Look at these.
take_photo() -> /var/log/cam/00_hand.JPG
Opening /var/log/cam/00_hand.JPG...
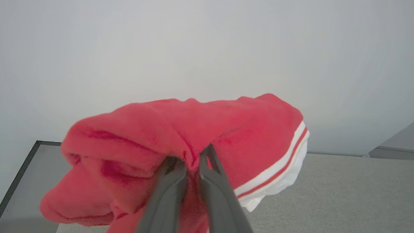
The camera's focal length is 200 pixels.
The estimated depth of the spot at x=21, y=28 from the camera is 43.3 cm.
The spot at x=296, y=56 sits 46.9 cm from the camera.
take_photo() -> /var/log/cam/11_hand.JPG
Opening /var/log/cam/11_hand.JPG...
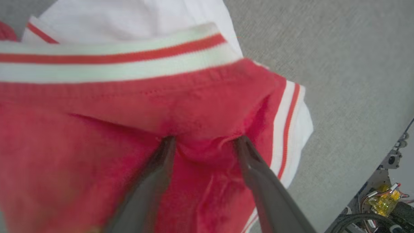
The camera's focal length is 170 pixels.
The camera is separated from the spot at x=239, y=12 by 12.6 cm.
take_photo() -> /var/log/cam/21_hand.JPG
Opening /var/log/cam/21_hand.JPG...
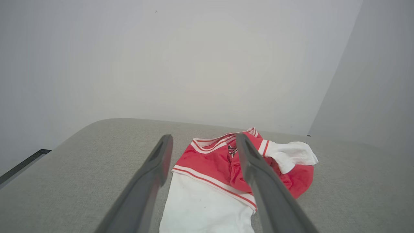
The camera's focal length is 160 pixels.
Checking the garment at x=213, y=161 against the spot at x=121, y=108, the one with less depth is the garment at x=213, y=161.
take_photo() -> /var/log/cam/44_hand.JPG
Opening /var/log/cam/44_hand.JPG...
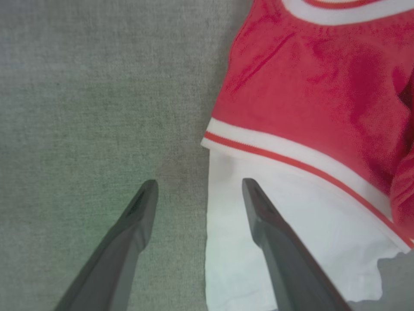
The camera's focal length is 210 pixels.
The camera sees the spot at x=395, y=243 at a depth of 14.0 cm.
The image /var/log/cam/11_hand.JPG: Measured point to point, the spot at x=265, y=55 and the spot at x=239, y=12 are 3.9 cm apart.
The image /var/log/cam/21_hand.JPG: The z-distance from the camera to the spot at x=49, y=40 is 60.9 cm.
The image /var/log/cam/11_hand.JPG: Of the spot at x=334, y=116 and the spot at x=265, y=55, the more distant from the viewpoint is the spot at x=334, y=116.
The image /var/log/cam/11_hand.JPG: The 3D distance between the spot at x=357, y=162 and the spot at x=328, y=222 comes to 7.6 cm.
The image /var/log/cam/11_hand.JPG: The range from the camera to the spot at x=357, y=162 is 17.6 cm.
